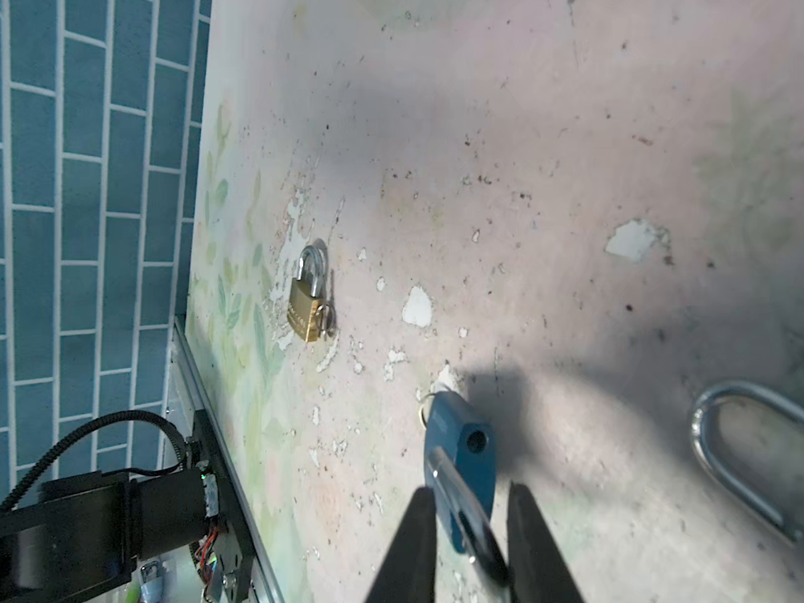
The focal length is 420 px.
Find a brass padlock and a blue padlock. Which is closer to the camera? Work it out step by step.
Brass padlock: at (308, 309), depth ≈ 25.1 cm
Blue padlock: at (456, 430), depth ≈ 12.9 cm
Comparison: 12.9 < 25.1
Answer: blue padlock
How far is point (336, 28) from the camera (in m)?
0.248
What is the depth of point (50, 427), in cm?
56.9
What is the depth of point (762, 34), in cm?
9.4
